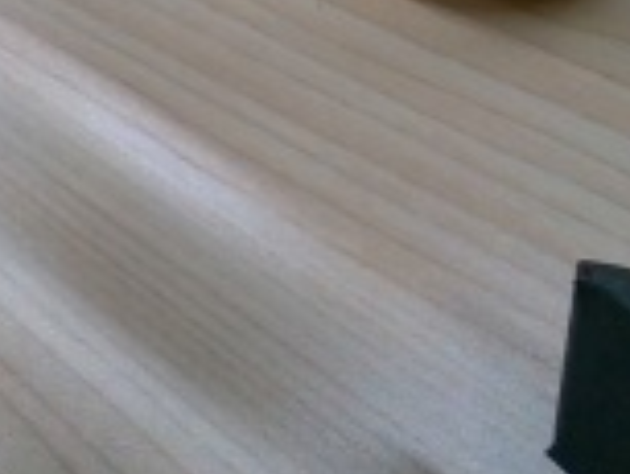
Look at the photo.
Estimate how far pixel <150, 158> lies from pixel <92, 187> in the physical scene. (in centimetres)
1.0
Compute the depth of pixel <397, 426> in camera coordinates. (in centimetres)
12.3
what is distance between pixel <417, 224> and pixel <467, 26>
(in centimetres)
4.6
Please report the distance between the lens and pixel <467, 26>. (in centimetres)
16.8
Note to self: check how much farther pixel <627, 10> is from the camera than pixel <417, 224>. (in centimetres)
3.6
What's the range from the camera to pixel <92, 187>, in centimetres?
13.3
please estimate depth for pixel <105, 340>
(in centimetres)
12.0
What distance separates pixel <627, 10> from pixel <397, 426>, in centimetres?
9.9
